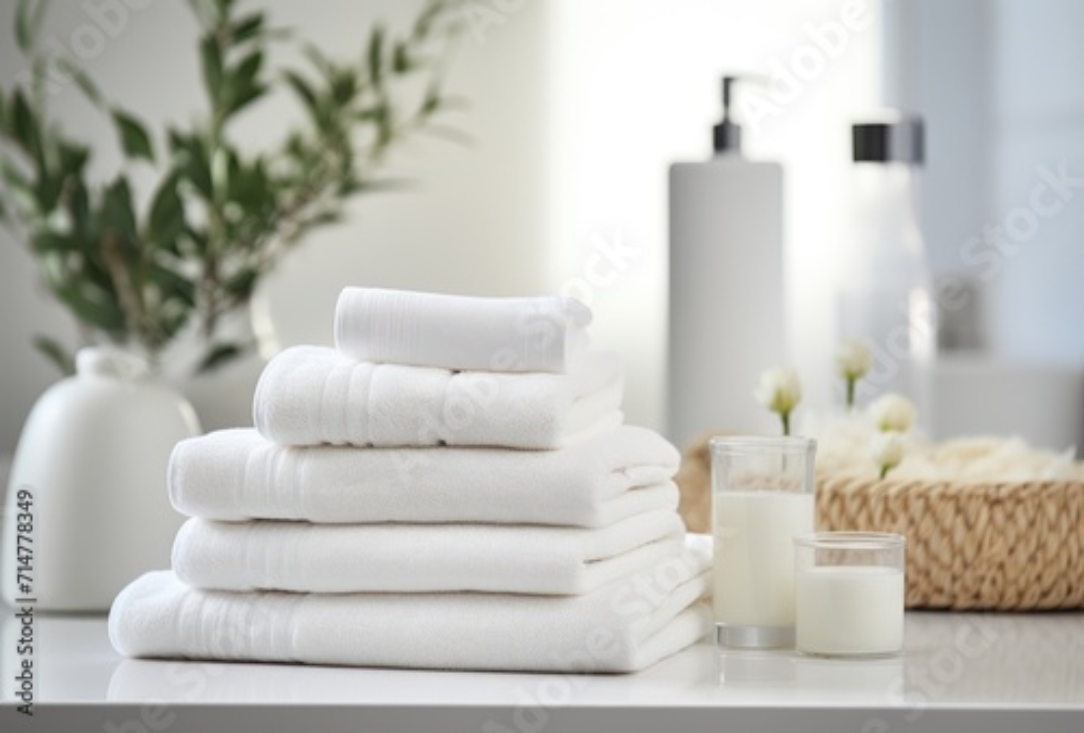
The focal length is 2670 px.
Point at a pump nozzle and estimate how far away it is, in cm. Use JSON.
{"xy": [727, 124], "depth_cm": 190.9}
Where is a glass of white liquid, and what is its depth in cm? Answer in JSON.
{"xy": [757, 536], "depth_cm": 153.8}
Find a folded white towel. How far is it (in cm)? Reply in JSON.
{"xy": [421, 625], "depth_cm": 146.1}
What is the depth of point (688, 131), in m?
2.433
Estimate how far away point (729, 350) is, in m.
1.886
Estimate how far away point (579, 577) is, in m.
1.438
